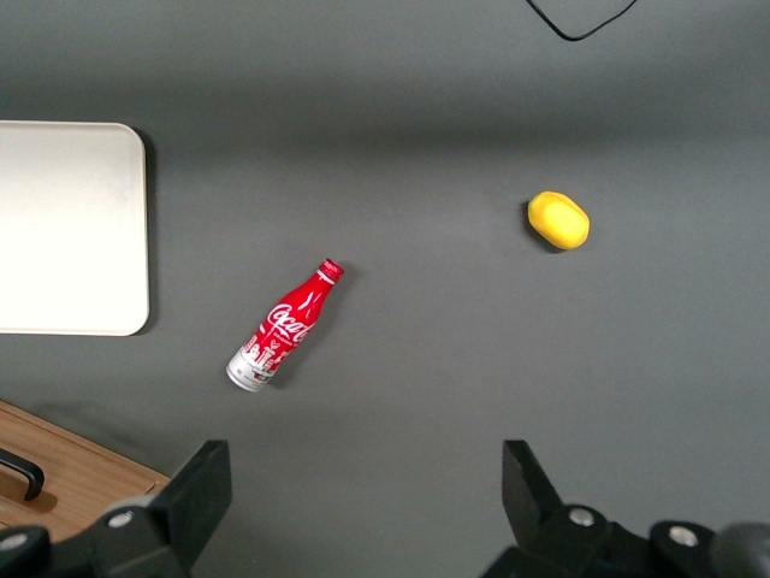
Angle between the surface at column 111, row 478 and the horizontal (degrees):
89
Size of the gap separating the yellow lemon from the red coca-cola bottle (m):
0.238
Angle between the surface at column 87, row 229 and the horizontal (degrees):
0
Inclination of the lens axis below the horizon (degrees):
85
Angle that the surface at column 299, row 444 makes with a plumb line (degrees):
90
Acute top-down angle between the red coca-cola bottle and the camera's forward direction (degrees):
45
